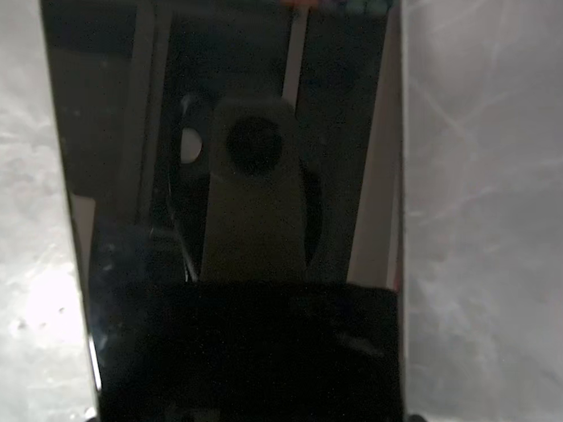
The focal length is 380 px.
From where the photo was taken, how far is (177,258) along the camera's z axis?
8.1 centimetres

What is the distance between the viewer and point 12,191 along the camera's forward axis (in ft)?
0.304

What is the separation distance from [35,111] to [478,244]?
0.112 meters

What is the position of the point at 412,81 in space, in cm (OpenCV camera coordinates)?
(2.9, -2.7, 8.9)

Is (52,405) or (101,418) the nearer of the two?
(101,418)

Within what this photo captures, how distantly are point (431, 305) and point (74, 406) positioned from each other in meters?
0.105

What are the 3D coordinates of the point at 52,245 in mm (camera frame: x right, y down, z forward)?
(-61, 9, 96)

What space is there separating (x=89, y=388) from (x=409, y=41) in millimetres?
119

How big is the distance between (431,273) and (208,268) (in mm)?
56

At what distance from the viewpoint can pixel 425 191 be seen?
9.4cm

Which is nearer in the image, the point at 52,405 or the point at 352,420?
the point at 352,420

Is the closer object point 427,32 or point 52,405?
point 427,32

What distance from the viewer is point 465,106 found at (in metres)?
0.090

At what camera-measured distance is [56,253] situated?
97 millimetres

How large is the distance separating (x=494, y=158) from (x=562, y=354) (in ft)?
0.174

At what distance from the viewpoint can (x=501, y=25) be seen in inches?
3.41

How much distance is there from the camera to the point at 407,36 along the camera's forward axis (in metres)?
0.087

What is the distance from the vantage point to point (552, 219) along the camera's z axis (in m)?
0.097

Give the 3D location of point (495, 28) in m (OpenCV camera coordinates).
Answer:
(0.045, -0.037, 0.087)

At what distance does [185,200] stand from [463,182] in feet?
0.211

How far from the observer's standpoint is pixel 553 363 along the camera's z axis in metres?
0.105
